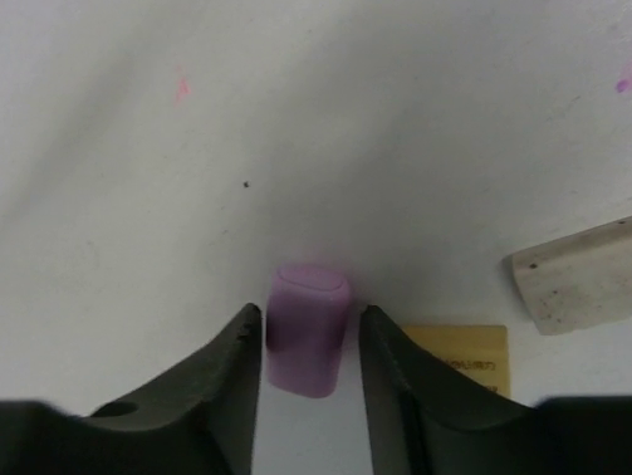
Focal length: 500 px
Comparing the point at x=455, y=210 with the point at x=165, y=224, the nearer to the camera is the point at x=455, y=210.
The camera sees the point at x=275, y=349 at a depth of 14.4 cm.
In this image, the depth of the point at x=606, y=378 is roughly 13.5 cm.
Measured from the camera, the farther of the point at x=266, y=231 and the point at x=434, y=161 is the point at x=266, y=231.
